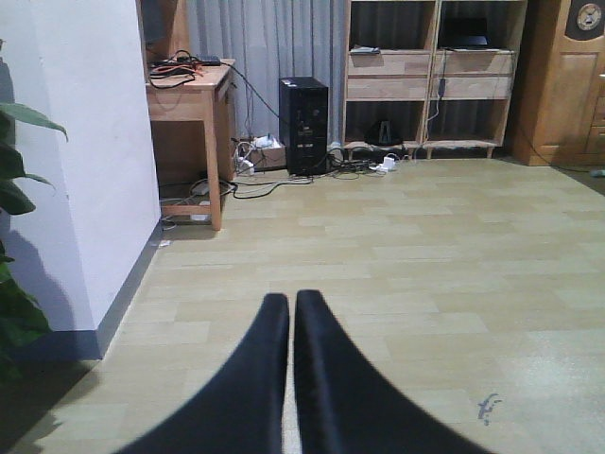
<question>what depth is the surface at <545, 438> at
[a] 118 cm [b] 377 cm [c] 211 cm [d] 66 cm</question>
<answer>a</answer>
<question>From the camera, how far is the surface at <463, 165>?
[a] 334 cm [b] 534 cm</question>
<answer>a</answer>
<question>how far past the surface at <15, 300> is the surface at <202, 29>, depth-wise
[a] 525 cm [b] 247 cm [c] 116 cm</question>
<answer>b</answer>
<question>Which one is less deep in the scene, the surface at <587, 50> or the surface at <21, 417>?
[a] the surface at <21, 417> [b] the surface at <587, 50></question>
<answer>a</answer>
<question>Can you tell how far the surface at <42, 38> is from the camera?
[a] 45 cm [b] 112 cm [c] 176 cm [d] 71 cm</question>
<answer>b</answer>
<question>How far apart are the surface at <15, 300> and the surface at <42, 38> in real space, point to point?
[a] 173 cm [b] 103 cm [c] 36 cm [d] 61 cm</question>
<answer>d</answer>
